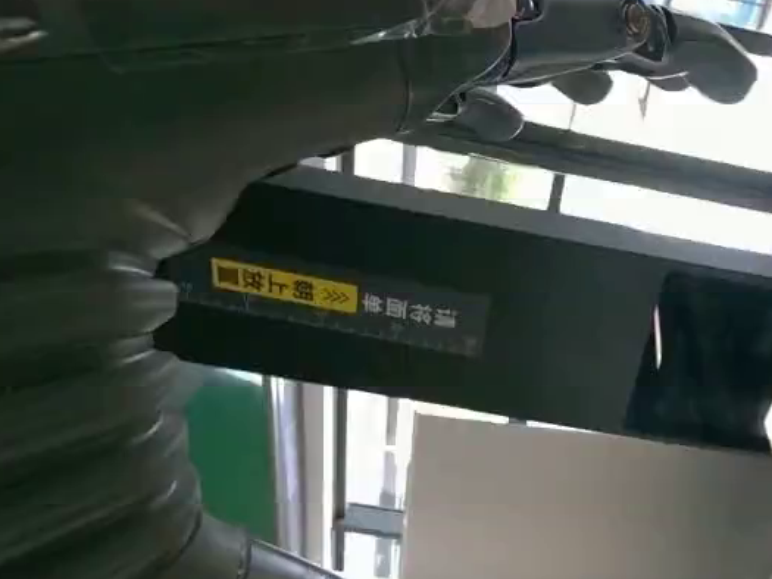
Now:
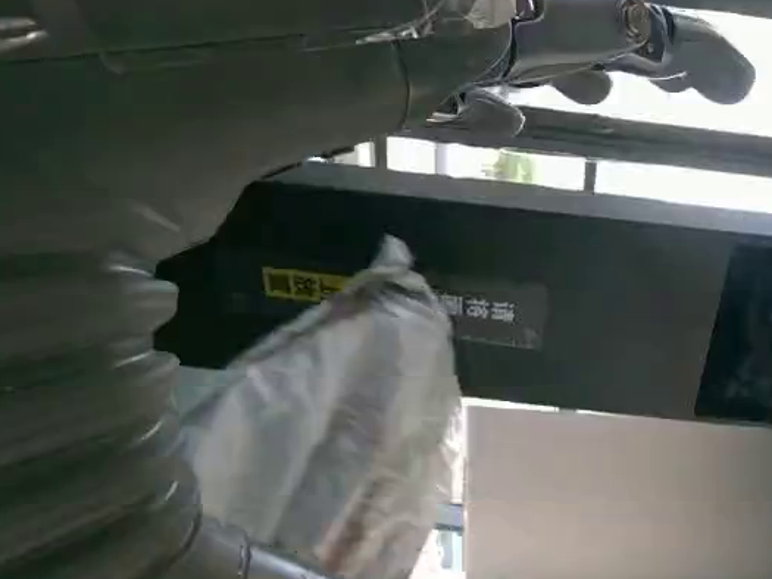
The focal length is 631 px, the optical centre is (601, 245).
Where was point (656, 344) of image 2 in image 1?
[591, 359]
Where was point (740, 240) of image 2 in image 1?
[675, 267]
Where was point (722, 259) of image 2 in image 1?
[656, 284]
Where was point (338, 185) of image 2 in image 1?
[298, 187]
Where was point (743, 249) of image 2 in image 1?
[676, 275]
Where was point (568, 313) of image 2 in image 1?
[510, 324]
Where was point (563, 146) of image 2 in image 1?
[536, 159]
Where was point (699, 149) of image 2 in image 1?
[667, 171]
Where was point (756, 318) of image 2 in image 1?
[686, 341]
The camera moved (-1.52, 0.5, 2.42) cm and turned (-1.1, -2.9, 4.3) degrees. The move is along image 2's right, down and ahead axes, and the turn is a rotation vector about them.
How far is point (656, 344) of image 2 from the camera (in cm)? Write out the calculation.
In image 1: (591, 359)
Lens distortion: small
With the camera's turn undone = (591, 359) rotated by (1.1, 2.9, -4.3) degrees = (631, 346)
Parallax in x = 631 - 656 = -25 px
Pixels from centre = 631 - 601 = 30 px
Depth = (focal length · move right - pixels from centre · move ahead) / parallax = (631 · (-1.52) - 30 · 2.42) / (-25) = (-959.12 - 72.6) / (-25) = -1031.72 / (-25) = 41.3 cm
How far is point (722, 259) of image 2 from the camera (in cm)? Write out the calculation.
In image 1: (656, 284)
Lens distortion: small
With the camera's turn undone = (656, 284) rotated by (1.1, 2.9, -4.3) degrees = (691, 267)
Parallax in x = 691 - 722 = -31 px
Pixels from centre = 691 - 601 = 90 px
Depth = (focal length · move right - pixels from centre · move ahead) / parallax = (631 · (-1.52) - 90 · 2.42) / (-31) = (-959.12 - 217.8) / (-31) = -1176.92 / (-31) = 38.0 cm
